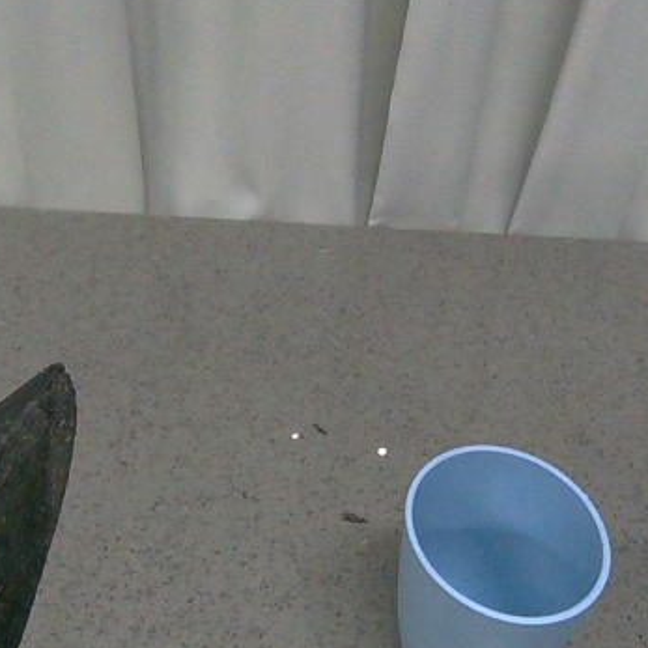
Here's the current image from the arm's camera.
up or down, end-effector frame, gripper line to the cup at (505, 551), how far
Measure in inches.
down by 8.6

gripper pushed 4 inches where it points... still short of the cup at (505, 551)?
yes

Relative to the gripper, how far over to the left or right is the cup at (505, 551)? Measure in inches.
right by 3.2

